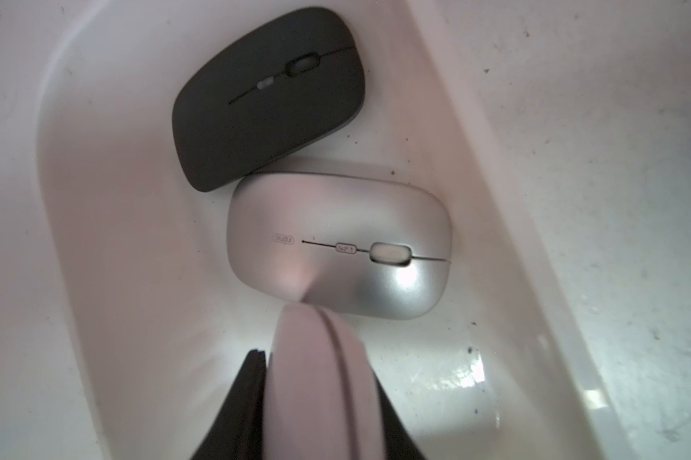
Operator: Which side of the fingers is the black mouse at pixel (267, 98) on, and how far over?
A: 2.3 cm to the right
B: 2.3 cm to the left
Robot: B
Operator: Which side of the fingers is the white storage box at pixel (66, 152) on, and how far over?
A: 11.7 cm to the right
B: 11.7 cm to the left
Robot: B
Operator: Which side of the fingers is the pale pink mouse at pixel (306, 388) on, and how far over?
Robot: 0.3 cm to the left
Operator: Which side of the fingers is the silver mouse at pixel (339, 244) on, and how far over?
Robot: 0.9 cm to the right
